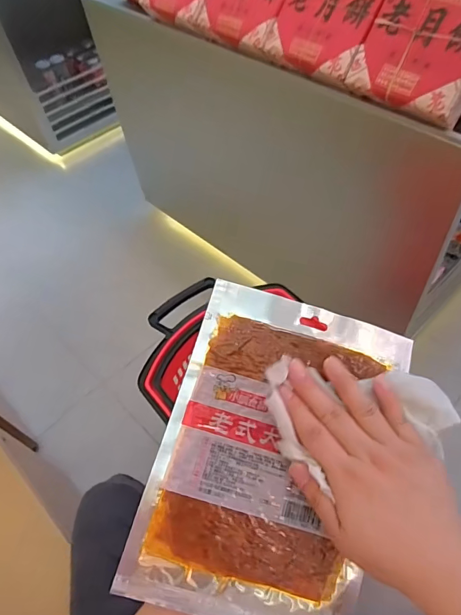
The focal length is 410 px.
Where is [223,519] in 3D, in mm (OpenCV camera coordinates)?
(-5, 160, 298)

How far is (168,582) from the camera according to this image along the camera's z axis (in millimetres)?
287

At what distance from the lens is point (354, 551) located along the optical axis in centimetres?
26.4

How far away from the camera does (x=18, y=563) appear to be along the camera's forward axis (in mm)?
694

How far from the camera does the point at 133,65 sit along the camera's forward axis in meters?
1.33

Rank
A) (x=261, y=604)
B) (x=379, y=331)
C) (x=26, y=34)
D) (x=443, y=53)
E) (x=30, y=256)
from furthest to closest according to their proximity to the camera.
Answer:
(x=26, y=34) > (x=30, y=256) > (x=443, y=53) > (x=379, y=331) > (x=261, y=604)

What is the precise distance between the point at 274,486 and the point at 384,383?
0.389 feet

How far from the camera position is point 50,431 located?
116.5cm

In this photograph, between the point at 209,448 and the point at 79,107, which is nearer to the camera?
the point at 209,448

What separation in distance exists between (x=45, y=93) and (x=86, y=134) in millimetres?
196

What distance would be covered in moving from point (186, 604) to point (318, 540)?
10.7 centimetres

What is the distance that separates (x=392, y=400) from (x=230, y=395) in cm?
12.7

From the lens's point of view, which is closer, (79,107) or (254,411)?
(254,411)

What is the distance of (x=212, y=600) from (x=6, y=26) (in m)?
1.95

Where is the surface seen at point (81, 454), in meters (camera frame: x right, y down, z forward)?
(-0.422, 0.424, 1.174)

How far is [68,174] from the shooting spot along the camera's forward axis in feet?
6.30

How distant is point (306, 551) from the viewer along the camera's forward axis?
29.4 cm

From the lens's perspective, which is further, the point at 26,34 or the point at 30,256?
the point at 26,34

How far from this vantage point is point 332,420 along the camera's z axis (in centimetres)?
30.3

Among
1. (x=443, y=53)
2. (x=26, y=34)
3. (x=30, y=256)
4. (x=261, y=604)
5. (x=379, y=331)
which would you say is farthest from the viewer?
(x=26, y=34)

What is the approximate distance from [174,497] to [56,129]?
1.87 meters

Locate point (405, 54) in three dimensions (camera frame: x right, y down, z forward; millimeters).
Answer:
(273, -387, 665)

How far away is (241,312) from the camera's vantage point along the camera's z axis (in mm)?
354
